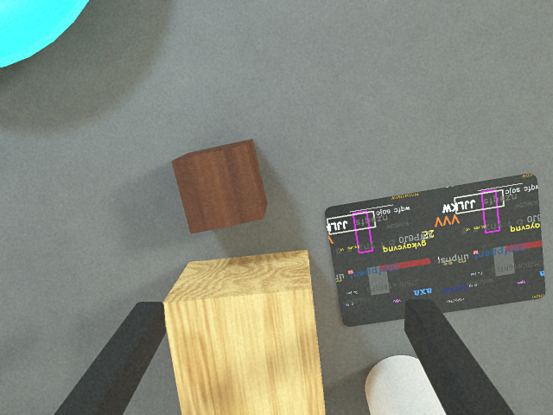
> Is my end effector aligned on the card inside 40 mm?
no
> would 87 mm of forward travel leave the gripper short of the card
no
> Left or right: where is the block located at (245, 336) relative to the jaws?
left
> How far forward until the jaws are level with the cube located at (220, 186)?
approximately 30 mm
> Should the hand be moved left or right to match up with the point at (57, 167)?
left
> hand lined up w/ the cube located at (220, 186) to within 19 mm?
no
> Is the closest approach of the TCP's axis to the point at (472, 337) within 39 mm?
no
